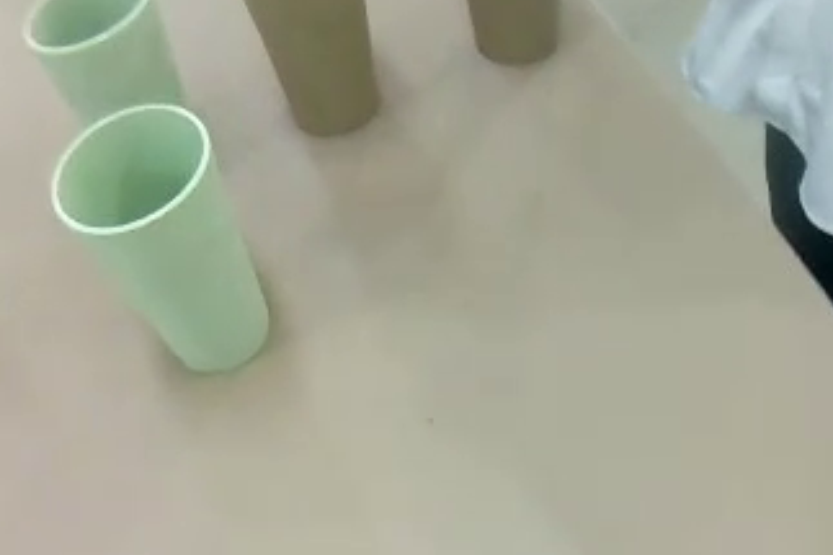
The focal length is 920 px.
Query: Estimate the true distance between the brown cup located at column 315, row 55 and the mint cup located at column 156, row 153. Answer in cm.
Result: 14.9
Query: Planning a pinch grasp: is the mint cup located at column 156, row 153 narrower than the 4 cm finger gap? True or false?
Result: false
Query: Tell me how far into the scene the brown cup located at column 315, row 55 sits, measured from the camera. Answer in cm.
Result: 59.0
